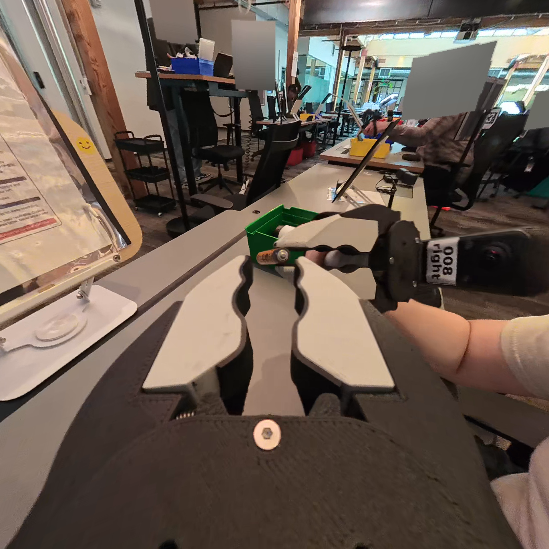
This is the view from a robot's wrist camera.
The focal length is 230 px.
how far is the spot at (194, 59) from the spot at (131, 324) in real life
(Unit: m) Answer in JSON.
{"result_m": 2.32}
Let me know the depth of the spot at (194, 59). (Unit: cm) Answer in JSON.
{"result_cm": 185}
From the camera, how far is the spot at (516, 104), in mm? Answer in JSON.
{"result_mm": 4325}
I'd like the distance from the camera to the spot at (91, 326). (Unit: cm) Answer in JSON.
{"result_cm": 44}
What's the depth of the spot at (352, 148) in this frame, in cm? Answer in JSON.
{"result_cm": 182}
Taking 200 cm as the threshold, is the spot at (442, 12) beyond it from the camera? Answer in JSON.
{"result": true}
